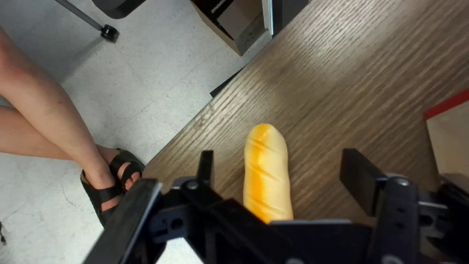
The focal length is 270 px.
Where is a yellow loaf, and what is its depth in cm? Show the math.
Position in the image: (266, 193)
Edge pixels: (245, 175), (287, 171)
Size in the image = sqrt((287 - 245)^2 + (175 - 171)^2) = 42 px
Actual size: about 2.9 cm
Distance = focal length * actual size / size in the image = 270 * 2.9 / 42 = 18.6 cm
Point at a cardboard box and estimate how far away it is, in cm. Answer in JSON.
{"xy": [233, 17], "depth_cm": 74.9}
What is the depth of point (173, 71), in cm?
92.4
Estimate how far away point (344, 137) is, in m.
0.195
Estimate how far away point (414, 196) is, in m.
0.110
